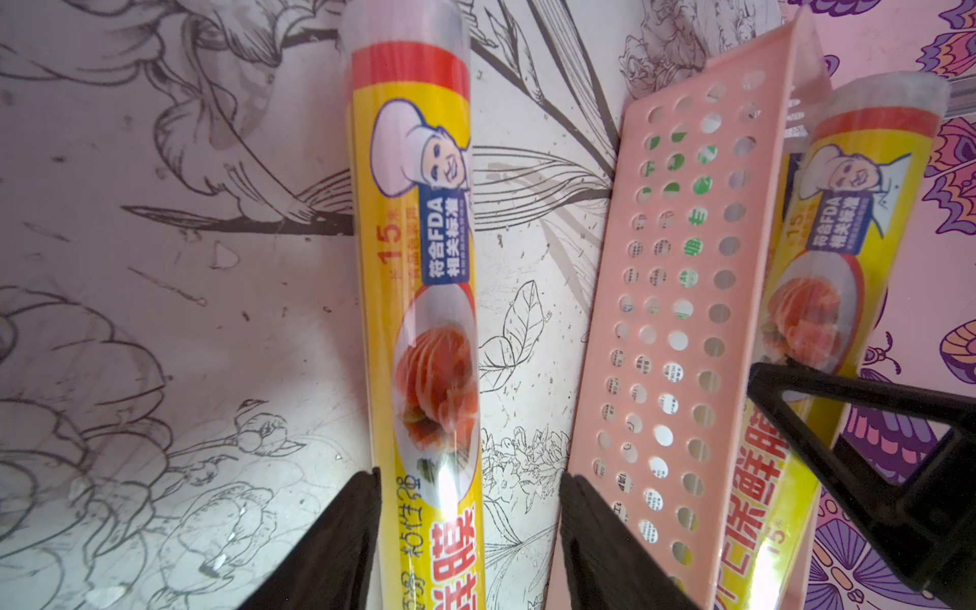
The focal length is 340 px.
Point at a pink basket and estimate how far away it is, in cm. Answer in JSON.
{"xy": [693, 204], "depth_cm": 17.1}
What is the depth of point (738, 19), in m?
0.308
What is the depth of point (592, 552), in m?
0.074
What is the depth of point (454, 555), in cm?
10.8
